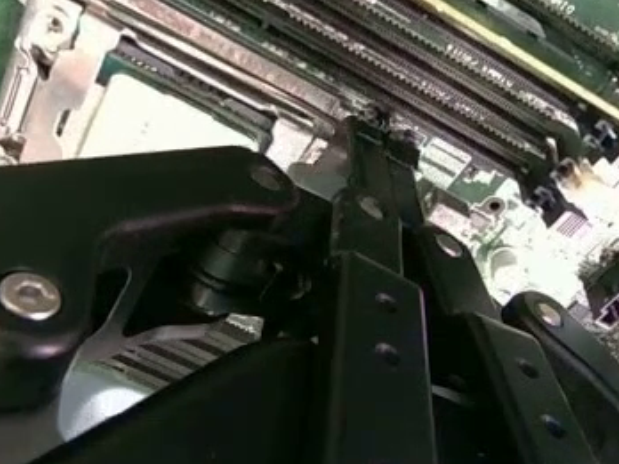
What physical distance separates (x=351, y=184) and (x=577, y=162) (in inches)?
2.22

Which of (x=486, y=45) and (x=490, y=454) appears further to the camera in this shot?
(x=486, y=45)

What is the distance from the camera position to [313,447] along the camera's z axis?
0.070m

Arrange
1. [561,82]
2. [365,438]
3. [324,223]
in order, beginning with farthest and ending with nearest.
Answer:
[561,82] → [324,223] → [365,438]

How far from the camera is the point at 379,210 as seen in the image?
123 mm

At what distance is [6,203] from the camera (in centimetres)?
8.1

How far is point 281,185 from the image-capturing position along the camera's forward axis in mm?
113

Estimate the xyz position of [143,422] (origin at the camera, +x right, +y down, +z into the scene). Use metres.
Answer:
(-0.016, 0.019, 0.070)

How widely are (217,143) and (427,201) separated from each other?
5.4 cm

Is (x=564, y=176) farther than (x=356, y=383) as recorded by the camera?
Yes

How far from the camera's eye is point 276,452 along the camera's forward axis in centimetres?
7.3

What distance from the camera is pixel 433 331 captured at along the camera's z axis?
108 mm

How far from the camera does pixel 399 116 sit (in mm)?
163

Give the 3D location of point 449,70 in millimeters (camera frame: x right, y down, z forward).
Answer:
(31, -36, 154)

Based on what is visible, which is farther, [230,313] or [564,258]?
[564,258]

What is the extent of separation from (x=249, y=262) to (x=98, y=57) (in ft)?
0.250

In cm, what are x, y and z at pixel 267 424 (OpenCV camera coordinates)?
(-0.4, 2.0, 7.6)

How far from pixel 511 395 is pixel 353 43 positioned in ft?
0.308

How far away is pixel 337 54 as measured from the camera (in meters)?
0.155

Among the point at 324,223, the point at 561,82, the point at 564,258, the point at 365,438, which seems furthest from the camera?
the point at 564,258

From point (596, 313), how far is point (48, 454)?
0.511 feet

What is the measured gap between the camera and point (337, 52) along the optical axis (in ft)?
0.507

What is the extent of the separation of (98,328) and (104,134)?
8.5 centimetres
